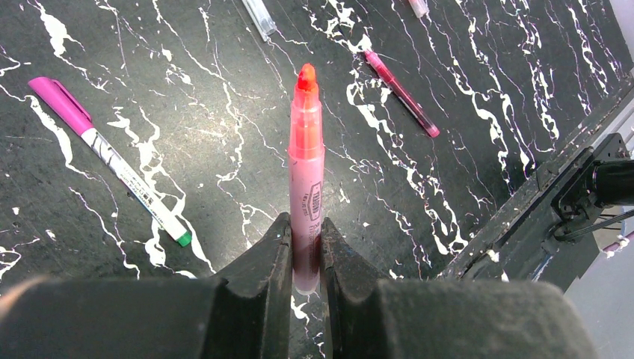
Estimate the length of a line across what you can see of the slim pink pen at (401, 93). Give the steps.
Real size: about 11.5 cm
Edges: (365, 50), (436, 135)
Size in the image = sqrt((436 - 365)^2 + (135 - 50)^2) = 111 px
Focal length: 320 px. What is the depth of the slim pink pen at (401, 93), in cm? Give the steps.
Depth = focal length * real size / size in the image = 320 * 11.5 / 111 = 33.2 cm
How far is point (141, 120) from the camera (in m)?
0.23
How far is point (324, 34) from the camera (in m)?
0.30
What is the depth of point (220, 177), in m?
0.25
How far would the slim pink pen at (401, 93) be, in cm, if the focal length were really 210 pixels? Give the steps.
Depth = focal length * real size / size in the image = 210 * 11.5 / 111 = 21.8 cm
